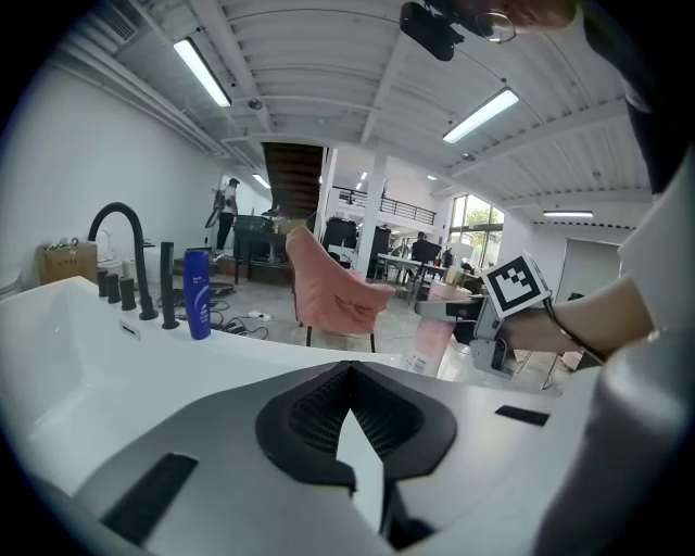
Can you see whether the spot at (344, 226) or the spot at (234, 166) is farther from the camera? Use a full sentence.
Depth comparison of the spot at (344, 226) and the spot at (234, 166): the farther is the spot at (234, 166).

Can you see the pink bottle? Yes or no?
yes

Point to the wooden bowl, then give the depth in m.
This image doesn't seem to have a wooden bowl in it.

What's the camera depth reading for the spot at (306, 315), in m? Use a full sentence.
The camera is separated from the spot at (306, 315) by 0.99 m.

